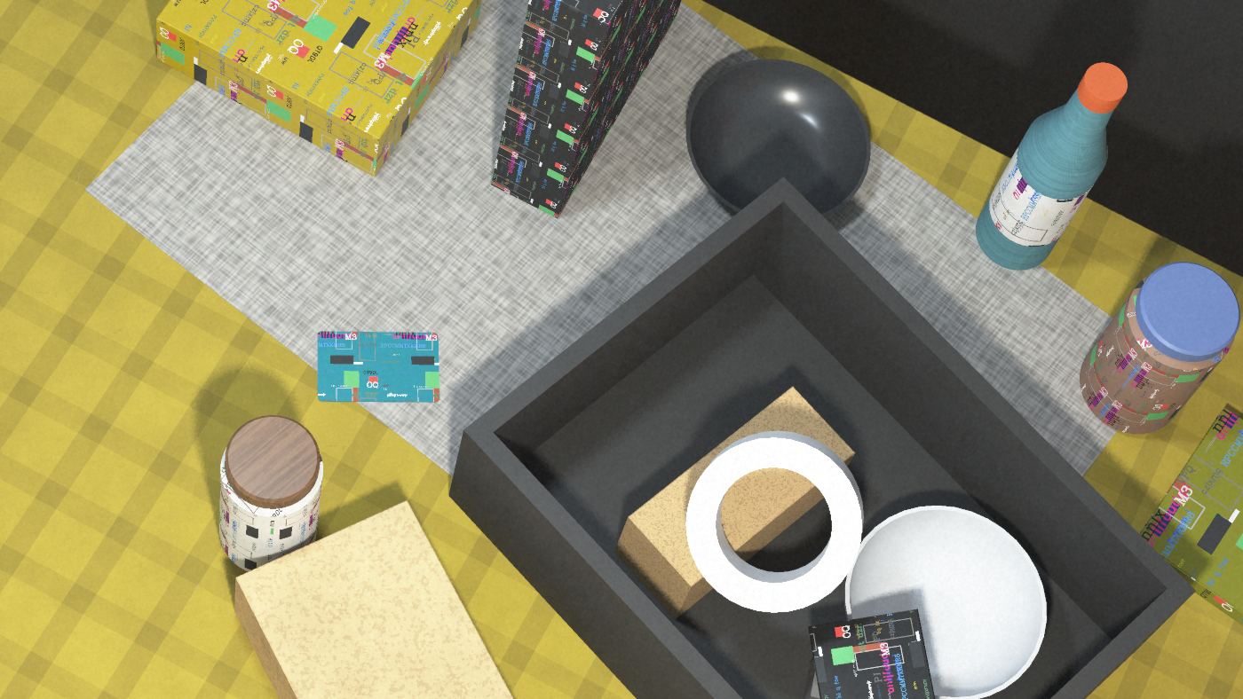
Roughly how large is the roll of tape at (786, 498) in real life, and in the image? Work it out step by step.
Actual span ≈ 11.9 cm
Opposite edges: (735, 602), (816, 440)
Apparent span = √((816 - 735)² + (602 - 440)²) = 181 px
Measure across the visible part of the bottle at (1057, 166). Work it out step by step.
Actual span ≈ 5.9 cm
Opposite edges: (1019, 144), (1091, 185)
Apparent span = √((1091 - 1019)² + (185 - 144)²) = 83 px
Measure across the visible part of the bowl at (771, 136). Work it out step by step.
Actual span ≈ 13.7 cm
Opposite edges: (687, 131), (869, 142)
Apparent span = √((869 - 687)² + (142 - 131)²) = 182 px
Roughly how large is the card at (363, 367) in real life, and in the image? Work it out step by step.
Actual span ≈ 8.5 cm
Opposite edges: (318, 367), (439, 367)
Apparent span = 439 - 318 = 121 px
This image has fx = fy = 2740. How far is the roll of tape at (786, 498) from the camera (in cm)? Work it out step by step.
Depth = focal length · actual span / apparent span = 2740 · 11.9 / 181 = 180.1 cm
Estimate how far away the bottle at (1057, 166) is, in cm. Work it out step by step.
Depth = focal length · actual span / apparent span = 2740 · 5.9 / 83 = 194.8 cm
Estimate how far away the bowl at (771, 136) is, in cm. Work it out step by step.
Depth = focal length · actual span / apparent span = 2740 · 13.7 / 182 = 206.3 cm
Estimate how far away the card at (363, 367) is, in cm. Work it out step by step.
Depth = focal length · actual span / apparent span = 2740 · 8.5 / 121 = 192.5 cm
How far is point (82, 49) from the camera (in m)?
2.018
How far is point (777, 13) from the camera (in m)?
2.564
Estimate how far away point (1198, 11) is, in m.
2.276
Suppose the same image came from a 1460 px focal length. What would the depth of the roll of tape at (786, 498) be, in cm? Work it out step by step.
Depth = focal length · actual span / apparent span = 1460 · 11.9 / 181 = 96.0 cm
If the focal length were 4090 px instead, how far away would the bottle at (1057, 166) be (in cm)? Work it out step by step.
Depth = focal length · actual span / apparent span = 4090 · 5.9 / 83 = 290.7 cm
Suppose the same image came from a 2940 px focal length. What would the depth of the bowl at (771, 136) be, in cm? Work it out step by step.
Depth = focal length · actual span / apparent span = 2940 · 13.7 / 182 = 221.3 cm
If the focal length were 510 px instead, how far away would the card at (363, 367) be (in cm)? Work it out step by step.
Depth = focal length · actual span / apparent span = 510 · 8.5 / 121 = 35.8 cm
